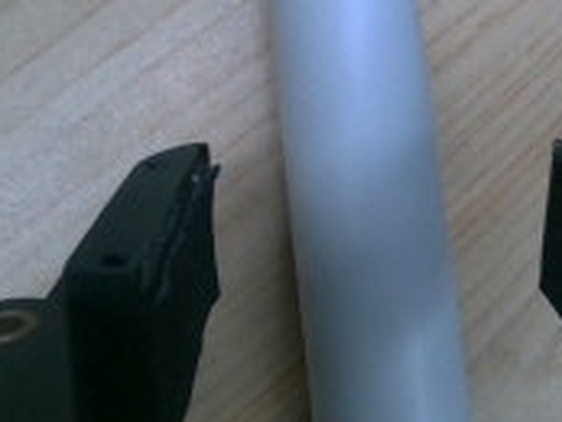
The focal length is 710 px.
depth of the point at x=203, y=27
Approximately 0.126 meters
What is the Euclidean distance between the point at x=300, y=371 and the grey-white handle near x=368, y=238?
Approximately 0.031 meters
The grey-white handle near x=368, y=238 — depth?
Approximately 0.112 meters
Has the point at x=300, y=371 got more than 0.073 meters of space between it and the camera?
Yes
Calculate the distance from the point at x=203, y=27 to the point at x=287, y=335.
Approximately 0.057 meters
What distance is the point at x=547, y=400 from the camera at?
Approximately 0.132 meters
